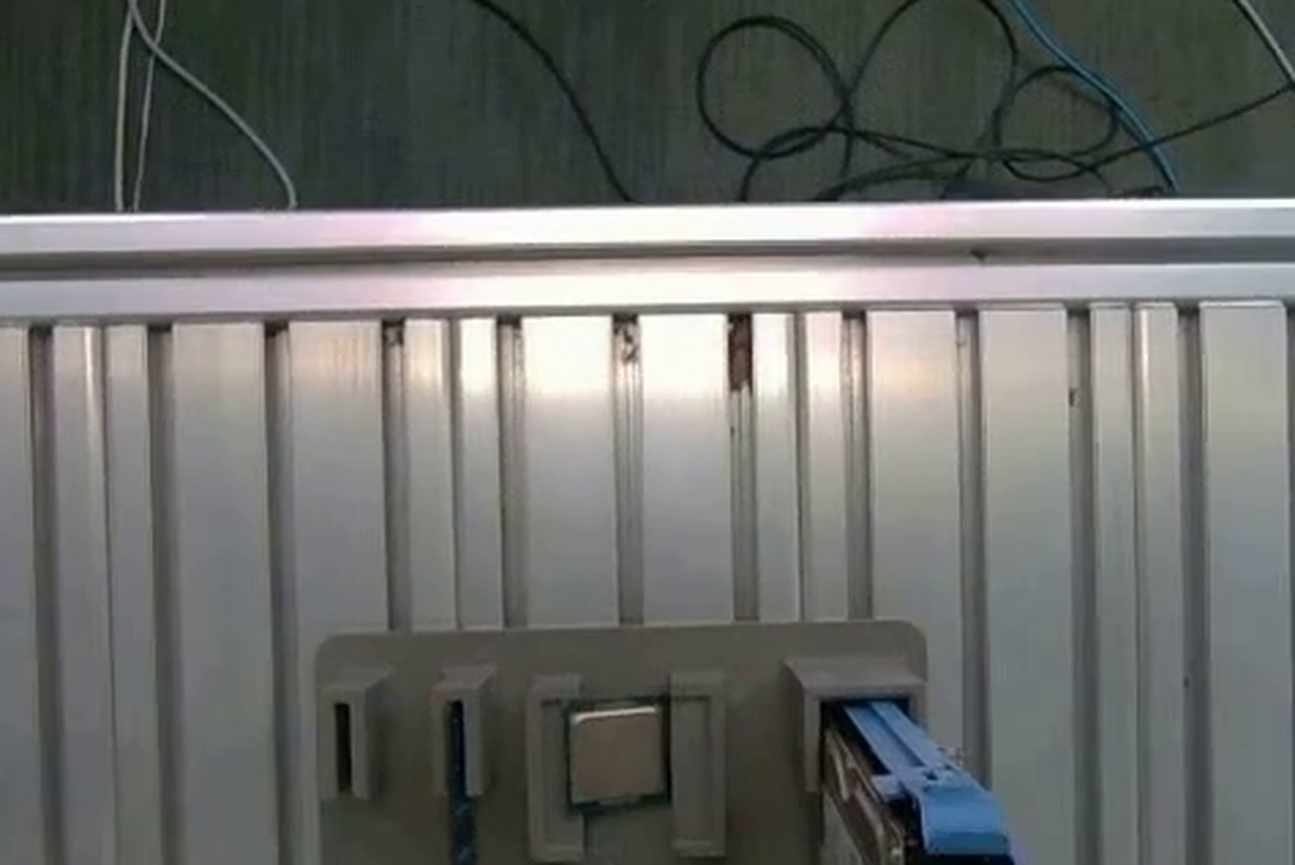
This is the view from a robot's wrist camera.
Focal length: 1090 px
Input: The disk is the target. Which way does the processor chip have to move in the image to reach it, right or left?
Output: Right
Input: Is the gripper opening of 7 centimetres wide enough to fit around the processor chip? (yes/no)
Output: Yes
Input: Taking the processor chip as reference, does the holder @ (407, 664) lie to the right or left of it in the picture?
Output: Left
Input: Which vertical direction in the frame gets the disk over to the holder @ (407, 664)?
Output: Up
